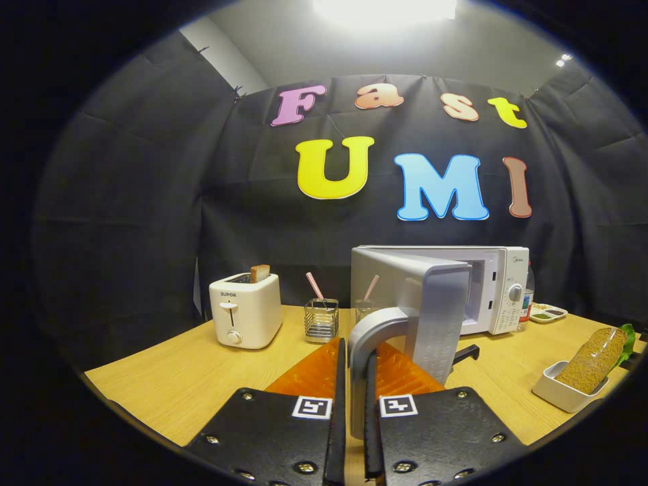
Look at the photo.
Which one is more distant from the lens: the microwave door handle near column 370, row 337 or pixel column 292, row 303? pixel column 292, row 303
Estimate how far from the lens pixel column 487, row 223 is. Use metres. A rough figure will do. 0.63 metres
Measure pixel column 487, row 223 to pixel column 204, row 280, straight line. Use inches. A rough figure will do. 46 inches
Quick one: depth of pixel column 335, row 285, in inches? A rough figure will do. 30 inches
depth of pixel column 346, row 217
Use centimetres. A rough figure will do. 77 centimetres
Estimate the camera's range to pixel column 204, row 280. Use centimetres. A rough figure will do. 89 centimetres
